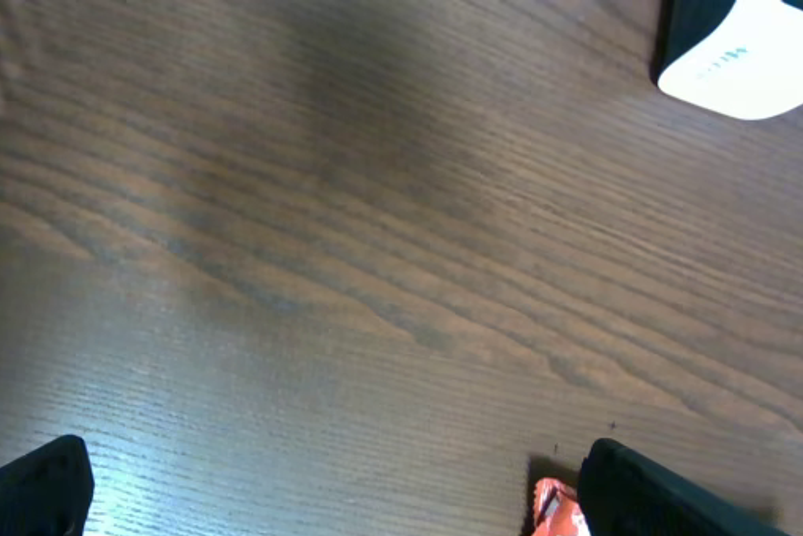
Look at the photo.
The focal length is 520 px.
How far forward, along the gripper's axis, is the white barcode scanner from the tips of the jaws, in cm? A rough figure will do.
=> 23 centimeters
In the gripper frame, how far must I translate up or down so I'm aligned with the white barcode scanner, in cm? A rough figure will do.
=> up: 6 centimeters
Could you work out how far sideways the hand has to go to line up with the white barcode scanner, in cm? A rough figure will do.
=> right: 23 centimeters
